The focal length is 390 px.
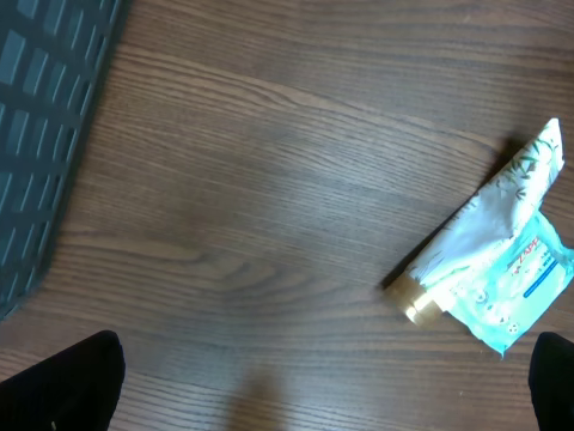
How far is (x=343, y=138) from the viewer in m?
0.352

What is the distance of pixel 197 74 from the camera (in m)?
0.349

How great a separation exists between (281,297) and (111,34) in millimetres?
265

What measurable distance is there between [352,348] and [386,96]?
237 mm

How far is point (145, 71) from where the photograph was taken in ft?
1.144

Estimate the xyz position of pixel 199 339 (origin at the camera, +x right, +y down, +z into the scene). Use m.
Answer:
(-0.079, 0.112, 0.358)

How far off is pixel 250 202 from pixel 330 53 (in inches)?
6.04

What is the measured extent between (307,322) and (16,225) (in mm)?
237

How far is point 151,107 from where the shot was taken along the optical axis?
35.0 centimetres

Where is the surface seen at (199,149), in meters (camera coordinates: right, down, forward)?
(-0.077, -0.059, 0.352)

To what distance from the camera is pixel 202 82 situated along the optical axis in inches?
13.76

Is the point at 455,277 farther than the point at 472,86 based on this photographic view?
No

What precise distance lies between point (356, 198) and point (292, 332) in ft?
0.449

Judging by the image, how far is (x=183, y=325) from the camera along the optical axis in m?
0.358

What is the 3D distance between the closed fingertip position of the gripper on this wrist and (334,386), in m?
0.297

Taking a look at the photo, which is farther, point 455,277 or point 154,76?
point 154,76

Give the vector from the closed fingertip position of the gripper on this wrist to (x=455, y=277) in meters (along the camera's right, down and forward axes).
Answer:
(0.131, 0.017, 0.213)

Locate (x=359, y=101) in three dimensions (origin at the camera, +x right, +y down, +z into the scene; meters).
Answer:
(0.067, -0.104, 0.351)

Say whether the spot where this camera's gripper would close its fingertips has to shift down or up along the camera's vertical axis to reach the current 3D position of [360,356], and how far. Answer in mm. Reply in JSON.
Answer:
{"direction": "down", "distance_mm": 98}

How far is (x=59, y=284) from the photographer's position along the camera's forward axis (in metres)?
0.356

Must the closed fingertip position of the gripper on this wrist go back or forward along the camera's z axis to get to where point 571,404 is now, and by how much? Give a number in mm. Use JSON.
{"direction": "back", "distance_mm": 27}

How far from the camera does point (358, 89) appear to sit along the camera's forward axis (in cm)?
35.1

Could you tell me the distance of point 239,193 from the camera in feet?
1.160

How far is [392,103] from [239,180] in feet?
0.514
